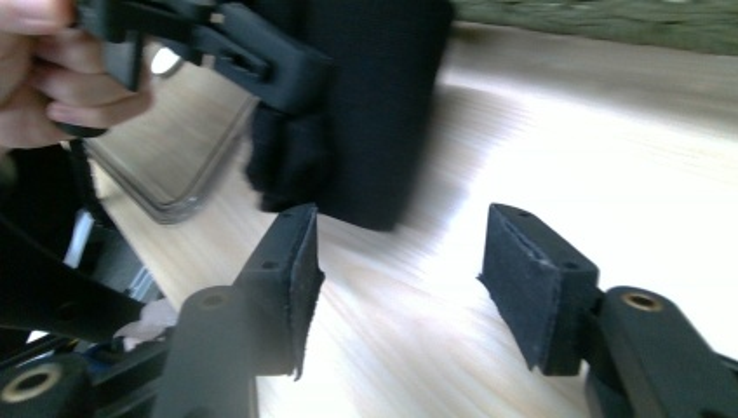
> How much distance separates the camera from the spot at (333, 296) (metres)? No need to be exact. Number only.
0.16
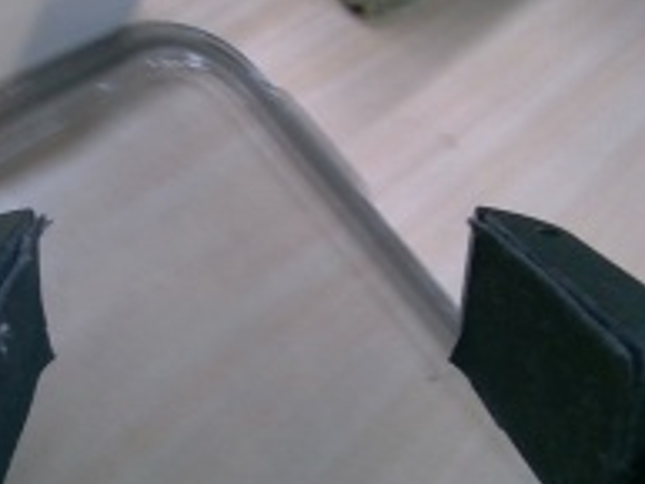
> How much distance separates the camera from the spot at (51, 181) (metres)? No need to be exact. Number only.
0.16
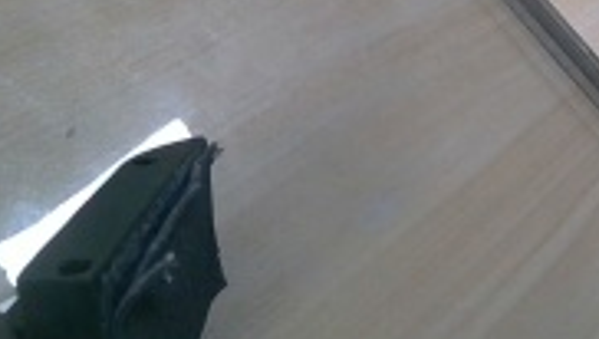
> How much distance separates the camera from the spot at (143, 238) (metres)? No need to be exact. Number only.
0.08
